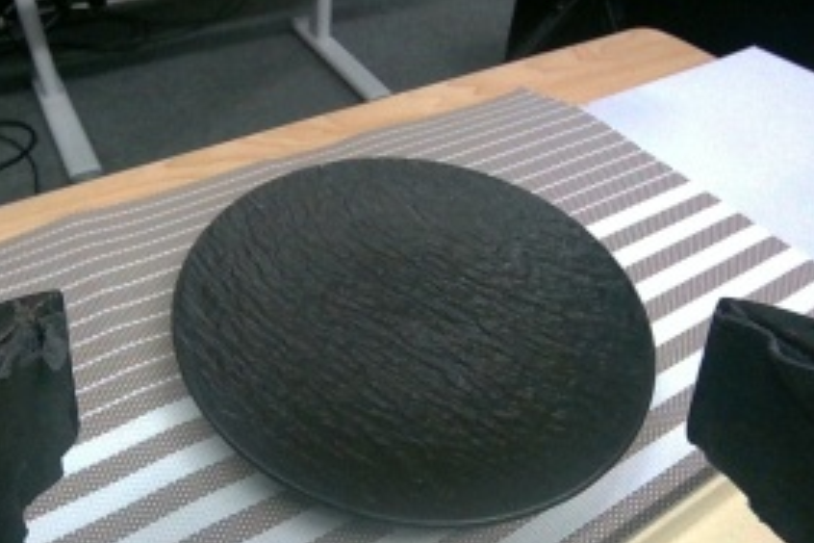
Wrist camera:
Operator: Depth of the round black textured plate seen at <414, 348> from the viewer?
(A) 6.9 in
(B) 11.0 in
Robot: (B) 11.0 in
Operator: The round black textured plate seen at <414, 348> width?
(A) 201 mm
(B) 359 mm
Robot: (A) 201 mm
